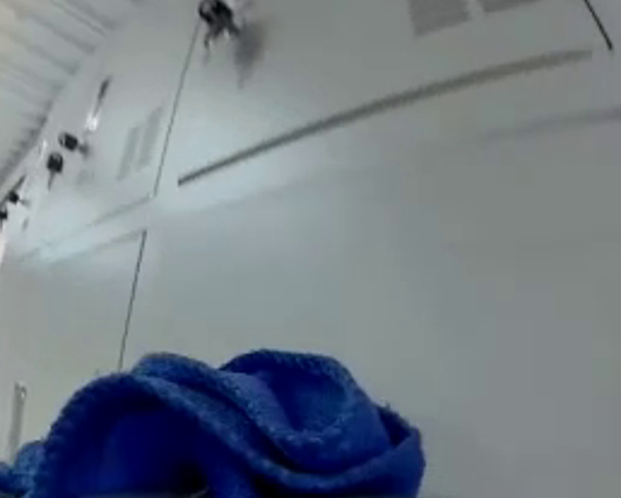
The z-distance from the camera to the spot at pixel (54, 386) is 273mm.
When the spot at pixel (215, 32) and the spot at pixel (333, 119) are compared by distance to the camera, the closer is the spot at pixel (333, 119).
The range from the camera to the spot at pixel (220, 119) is 251mm.
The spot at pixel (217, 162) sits 235mm from the camera.
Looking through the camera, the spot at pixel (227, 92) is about 257mm away.
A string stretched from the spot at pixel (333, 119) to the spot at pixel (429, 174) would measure 66mm.
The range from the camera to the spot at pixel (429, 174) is 152mm.
